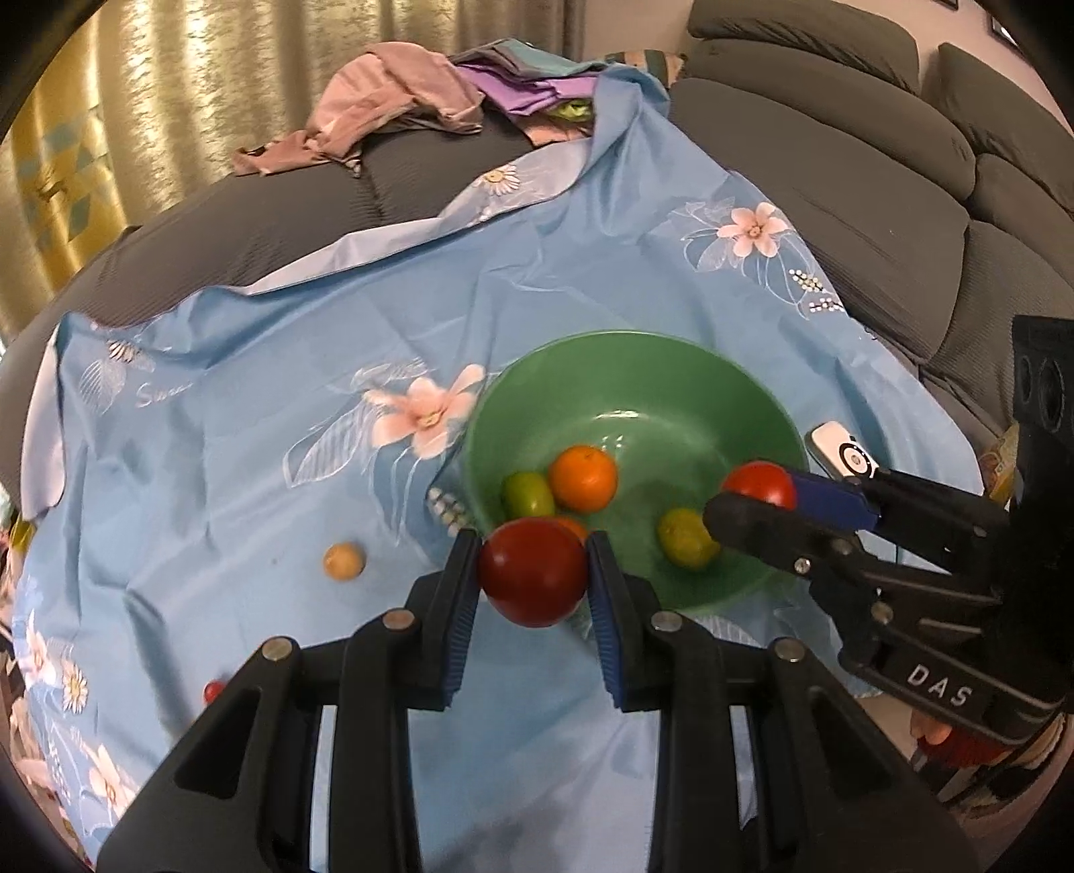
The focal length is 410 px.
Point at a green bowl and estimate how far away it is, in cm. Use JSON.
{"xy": [672, 410], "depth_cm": 31.3}
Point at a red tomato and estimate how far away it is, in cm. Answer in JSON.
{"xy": [531, 565], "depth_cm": 10.2}
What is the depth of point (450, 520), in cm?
24.3
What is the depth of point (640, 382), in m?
0.31
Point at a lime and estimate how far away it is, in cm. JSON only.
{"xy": [684, 538], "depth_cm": 23.5}
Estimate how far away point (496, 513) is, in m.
0.23
